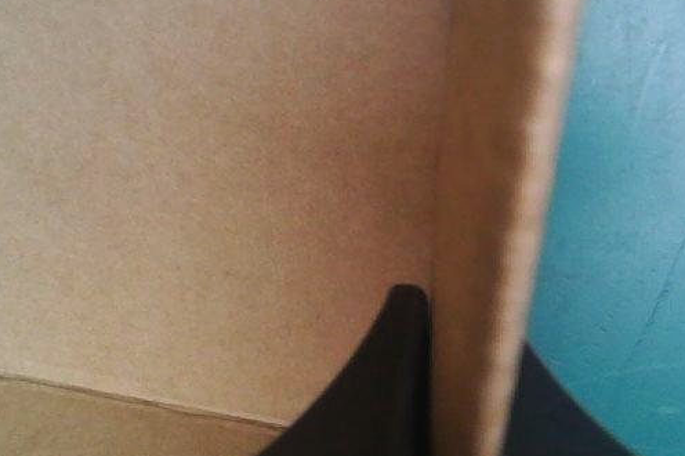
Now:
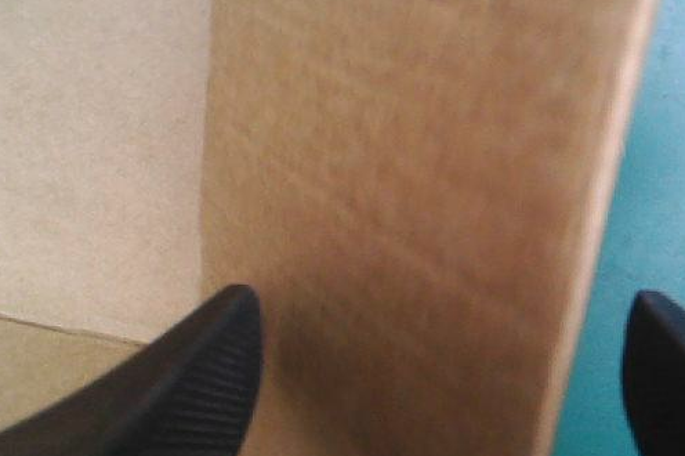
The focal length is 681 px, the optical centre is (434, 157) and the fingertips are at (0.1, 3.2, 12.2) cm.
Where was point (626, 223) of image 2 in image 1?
[558, 224]
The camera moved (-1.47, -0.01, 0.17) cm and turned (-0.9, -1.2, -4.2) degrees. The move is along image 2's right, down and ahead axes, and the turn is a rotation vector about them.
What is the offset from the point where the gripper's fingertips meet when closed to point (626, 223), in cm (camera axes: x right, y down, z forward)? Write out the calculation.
In image 1: (558, 224)
Lens distortion: small
With the camera's turn undone = (558, 224) rotated by (0.9, 1.2, 4.2) degrees = (568, 223)
Parallax in x = 568 − 626 = -58 px
Pixels from centre = 568 − 434 = 134 px
Depth = (focal length × move right − pixels from centre × move ahead) ÷ parallax = (681 × (-1.47) − 134 × 0.17) ÷ (-58) = (-1001.07 − 22.78) ÷ (-58) = -1023.85 ÷ (-58) = 17.7 cm
Right of the camera = (x − centre x) × depth ÷ focal length = (626 − 434) × 17.7 ÷ 681 = 5.0 cm
Down from the camera = (y − centre y) × depth ÷ focal length = (223 − 157) × 17.7 ÷ 681 = 1.7 cm
From the fingertips = (right, down, depth) − fingertips = (5.0, 1.7, 17.7) − (0.1, 3.2, 12.2) = (4.9, -1.5, 5.5) cm
Would the fingertips close on that exact spot? no
